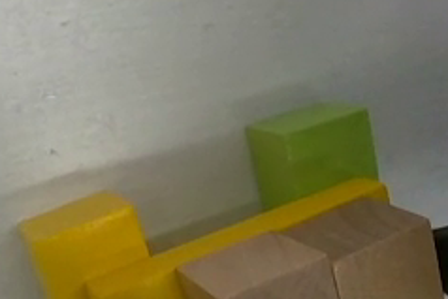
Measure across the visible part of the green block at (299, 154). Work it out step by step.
Actual span ≈ 3.3 cm
Edges: (253, 167), (373, 134)
Span in pixels = √((373 - 253)² + (167 - 134)²) = 124 px
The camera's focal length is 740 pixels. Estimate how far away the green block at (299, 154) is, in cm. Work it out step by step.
Distance = focal length × actual span / span in pixels = 740 × 3.3 / 124 = 19.7 cm
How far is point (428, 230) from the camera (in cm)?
16.3
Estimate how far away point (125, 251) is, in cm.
17.0
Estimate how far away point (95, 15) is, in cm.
18.0
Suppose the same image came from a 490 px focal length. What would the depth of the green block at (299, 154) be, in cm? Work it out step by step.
Distance = focal length × actual span / span in pixels = 490 × 3.3 / 124 = 13.0 cm
